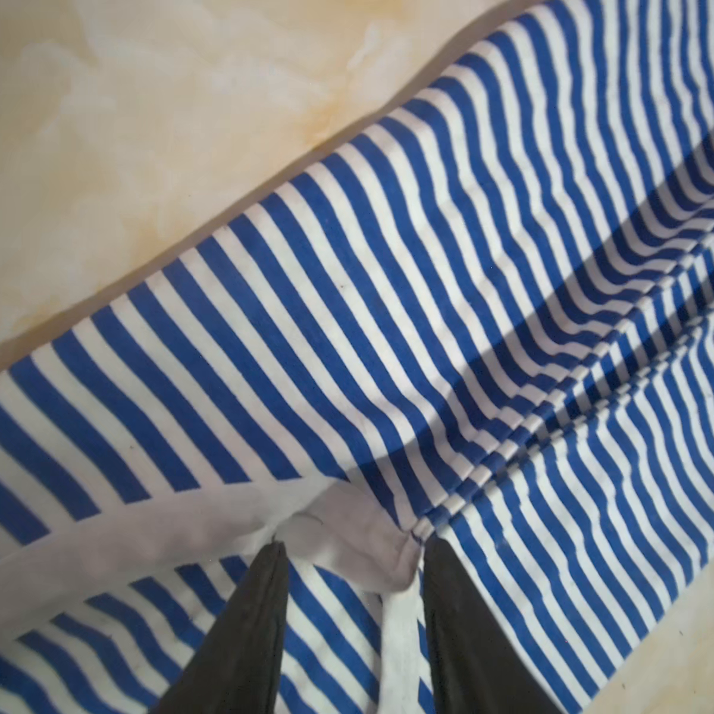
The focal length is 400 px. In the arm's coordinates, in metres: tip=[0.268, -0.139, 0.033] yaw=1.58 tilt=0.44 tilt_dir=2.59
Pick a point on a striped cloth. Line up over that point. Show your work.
Striped cloth: pixel (545, 321)
Where the gripper would land: (329, 537)
Gap right in the image ≈ 0.072 m
Gap up in the image ≈ 0.054 m
Image right, in the arm's axes = (cos(yaw), sin(yaw)) = (cos(1.58), sin(1.58)) = (-0.009, 1.000)
Image up, in the arm's axes = (-sin(yaw), cos(yaw)) = (-1.000, -0.009)
Move = gap right × image right + gap up × image up = 0.072 × (-0.009, 1.000) + 0.054 × (-1.000, -0.009) = (-0.055, 0.072) m
Target = tip + move = (0.268, -0.139) + (-0.055, 0.072) = (0.213, -0.067) m
Length of the move = √((-0.055)² + 0.072²) = 0.091 m
Lined up already (within 0.02 m)? 0.091 ≥ 0.02, so no
